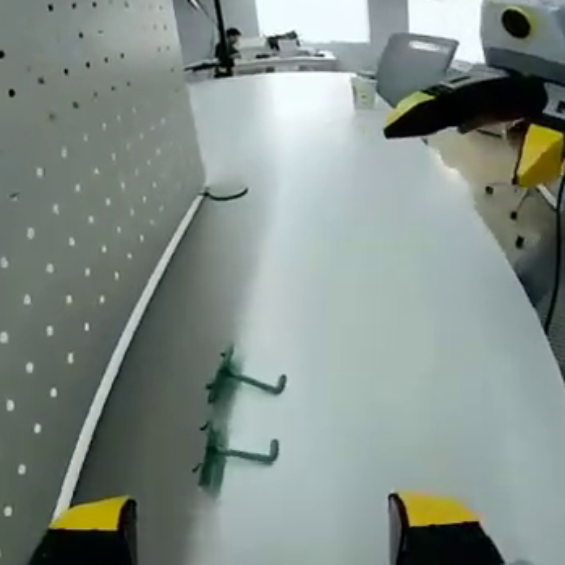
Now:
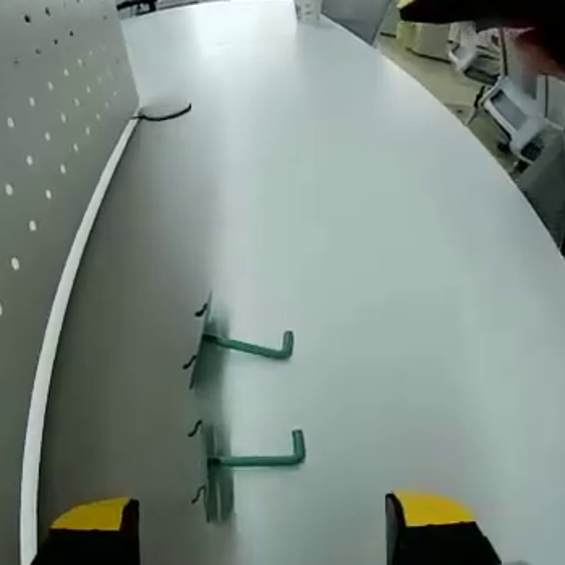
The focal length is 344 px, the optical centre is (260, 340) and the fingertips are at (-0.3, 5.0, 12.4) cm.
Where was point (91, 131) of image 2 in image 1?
[156, 200]
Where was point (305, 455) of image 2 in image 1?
[277, 456]
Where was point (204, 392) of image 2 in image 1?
[217, 407]
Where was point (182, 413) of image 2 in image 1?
[199, 417]
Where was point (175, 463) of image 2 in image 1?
[185, 447]
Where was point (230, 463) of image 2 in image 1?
[224, 453]
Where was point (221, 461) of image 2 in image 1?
[218, 450]
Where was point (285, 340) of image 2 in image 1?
[280, 381]
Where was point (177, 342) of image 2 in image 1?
[204, 371]
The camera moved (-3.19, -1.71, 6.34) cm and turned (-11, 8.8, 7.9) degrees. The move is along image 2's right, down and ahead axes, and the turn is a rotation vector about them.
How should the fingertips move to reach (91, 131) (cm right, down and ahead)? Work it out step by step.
Same point in image 1: (156, 200)
Lens distortion: too large to triangulate
Estimated depth ≈ 19.7 cm
Right of the camera ≈ -12.5 cm
Down from the camera ≈ -15.4 cm
Offset = (right, down, depth) - fingertips = (-12.5, -15.4, 19.7) - (-0.3, 5.0, 12.4) = (-12.2, -20.4, 7.3) cm
Between the fingers? no
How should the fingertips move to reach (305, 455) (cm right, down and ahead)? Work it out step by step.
Same point in image 1: (277, 456)
Lens distortion: small
With the camera's turn undone = (277, 456) rotated by (11, -8.8, -7.9) degrees = (235, 387)
Parallax in x = 235 - 305 = -70 px
Pixels from centre = 235 - 260 = -25 px
Depth = (focal length × move right - pixels from centre × move ahead) / parallax = (344 × (-3.19) - (-25) × 6.34) / (-70) = (-1097.36 - (-158.5)) / (-70) = -938.86 / (-70) = 13.4 cm
Right of the camera ≈ 1.9 cm
Down from the camera ≈ 4.8 cm
Offset = (right, down, depth) - fingertips = (1.9, 4.8, 13.4) - (-0.3, 5.0, 12.4) = (2.2, -0.2, 1.0) cm
Between the fingers? maybe
